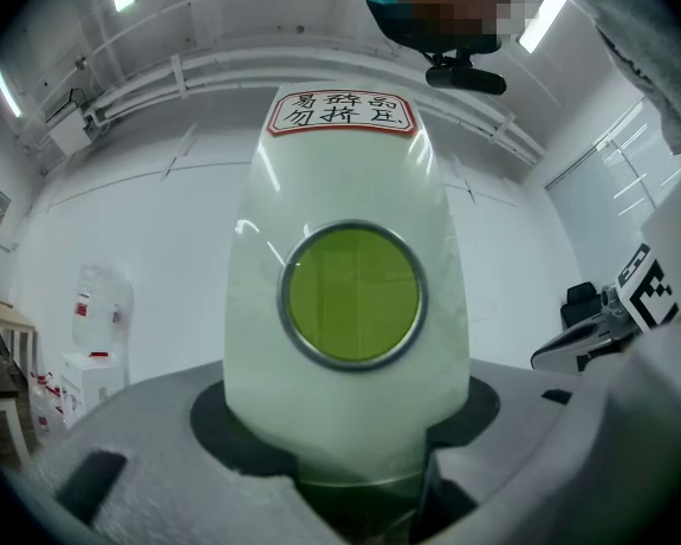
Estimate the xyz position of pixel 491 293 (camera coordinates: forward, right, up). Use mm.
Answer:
(999, 1030, -162)

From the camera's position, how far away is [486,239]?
114.7cm

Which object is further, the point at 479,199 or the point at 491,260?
the point at 479,199

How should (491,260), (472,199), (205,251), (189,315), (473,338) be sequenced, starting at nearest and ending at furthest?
1. (189,315)
2. (205,251)
3. (473,338)
4. (491,260)
5. (472,199)

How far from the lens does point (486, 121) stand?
3.548ft

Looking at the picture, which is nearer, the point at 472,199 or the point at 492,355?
the point at 492,355

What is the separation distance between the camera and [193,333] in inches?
26.63

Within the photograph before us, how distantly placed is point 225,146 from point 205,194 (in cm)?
49.9

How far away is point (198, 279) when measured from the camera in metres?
0.747

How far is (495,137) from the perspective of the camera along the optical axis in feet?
3.889

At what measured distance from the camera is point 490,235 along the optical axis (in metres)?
1.168

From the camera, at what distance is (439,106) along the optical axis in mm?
1025

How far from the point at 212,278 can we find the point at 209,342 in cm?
29.8

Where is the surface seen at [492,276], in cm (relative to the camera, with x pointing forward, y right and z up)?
(104.8, 109.3, -4.1)

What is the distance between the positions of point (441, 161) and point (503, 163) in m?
1.373

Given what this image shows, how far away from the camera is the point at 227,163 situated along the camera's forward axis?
96.7 cm

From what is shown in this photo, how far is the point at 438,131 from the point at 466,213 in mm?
924
